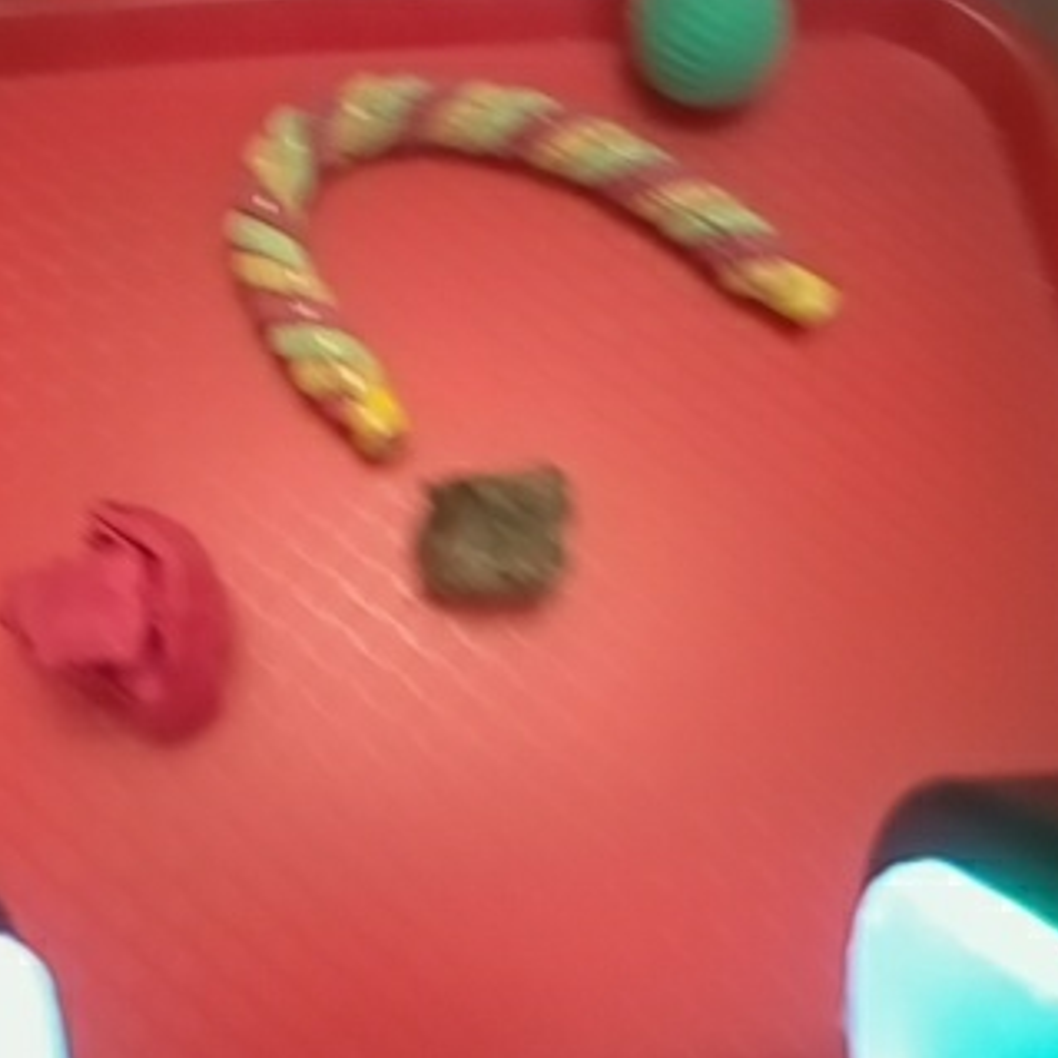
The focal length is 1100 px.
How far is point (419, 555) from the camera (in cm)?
24.4
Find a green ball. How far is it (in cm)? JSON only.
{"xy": [711, 8], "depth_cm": 27.4}
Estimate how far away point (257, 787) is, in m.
0.24
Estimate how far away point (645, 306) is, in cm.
28.1
